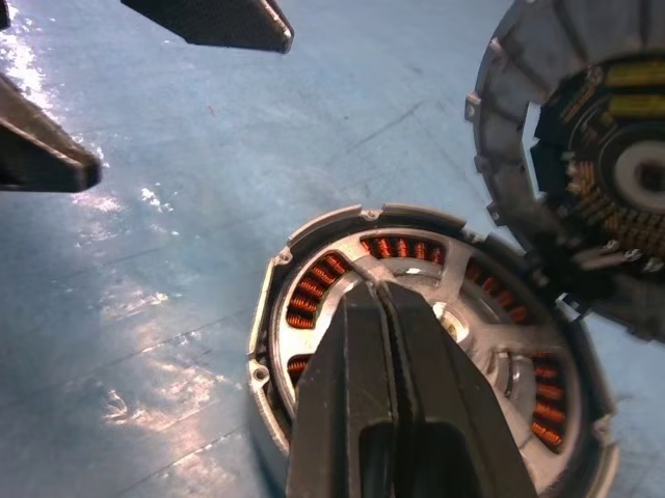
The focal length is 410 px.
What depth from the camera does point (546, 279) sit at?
0.116 meters

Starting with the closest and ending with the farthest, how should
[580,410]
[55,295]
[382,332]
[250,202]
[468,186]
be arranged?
[382,332]
[580,410]
[55,295]
[250,202]
[468,186]

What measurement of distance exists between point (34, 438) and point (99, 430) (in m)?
0.015

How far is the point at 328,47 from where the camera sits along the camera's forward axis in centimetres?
27.1

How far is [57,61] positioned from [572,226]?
24.1cm

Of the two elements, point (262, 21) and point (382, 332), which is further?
point (262, 21)

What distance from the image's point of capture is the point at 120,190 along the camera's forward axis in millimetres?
162

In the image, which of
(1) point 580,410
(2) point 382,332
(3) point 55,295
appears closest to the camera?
(2) point 382,332

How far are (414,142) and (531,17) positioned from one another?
0.134 metres

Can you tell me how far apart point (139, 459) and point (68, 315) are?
0.167 feet

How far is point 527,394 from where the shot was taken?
105 millimetres

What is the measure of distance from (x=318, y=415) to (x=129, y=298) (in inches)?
3.89

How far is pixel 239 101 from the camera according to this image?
0.213 m

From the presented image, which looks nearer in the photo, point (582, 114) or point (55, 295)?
point (582, 114)

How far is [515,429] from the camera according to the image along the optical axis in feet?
0.316

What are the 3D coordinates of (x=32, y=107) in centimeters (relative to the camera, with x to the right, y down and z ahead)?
(-5.7, -2.7, 7.7)

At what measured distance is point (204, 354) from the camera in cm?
12.9

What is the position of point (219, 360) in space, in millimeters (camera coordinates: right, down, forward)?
(-35, 35, 129)

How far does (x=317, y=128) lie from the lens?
8.34 inches

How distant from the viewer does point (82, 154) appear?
0.081 m

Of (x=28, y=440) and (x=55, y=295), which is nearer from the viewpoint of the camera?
(x=28, y=440)

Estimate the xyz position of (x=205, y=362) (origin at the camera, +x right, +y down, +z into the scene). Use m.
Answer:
(-0.039, 0.035, 0.127)

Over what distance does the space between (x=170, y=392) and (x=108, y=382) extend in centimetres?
1.8
